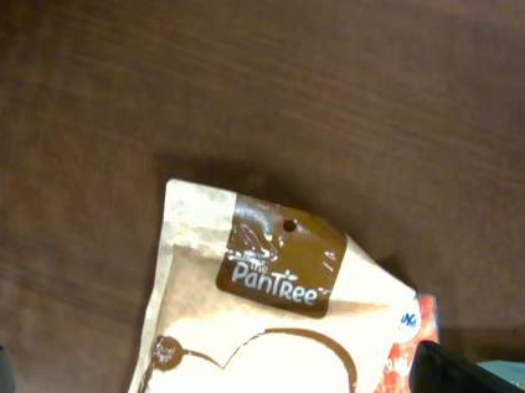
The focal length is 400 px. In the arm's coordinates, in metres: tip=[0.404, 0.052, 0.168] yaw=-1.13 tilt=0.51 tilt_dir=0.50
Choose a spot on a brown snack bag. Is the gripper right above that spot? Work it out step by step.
Brown snack bag: at (251, 335)
Spot straight below the gripper: (221, 291)
Error right in the image ≈ 0.018 m
Error up in the image ≈ -0.026 m
Image right, in the arm's axes = (cos(yaw), sin(yaw)) = (cos(-1.13), sin(-1.13)) = (0.427, -0.904)
Image up, in the arm's axes = (-sin(yaw), cos(yaw)) = (0.904, 0.427)
Move = error right * image right + error up * image up = 0.018 * (0.427, -0.904) + (-0.026) * (0.904, 0.427) = (-0.016, -0.027) m
Goal = tip + move = (0.404, 0.052) + (-0.016, -0.027) = (0.388, 0.025) m
Distance to move = sqrt((-0.016)^2 + (-0.027)^2) = 0.031 m
Lined up (within 0.02 m)? 0.031 >= 0.02, so no
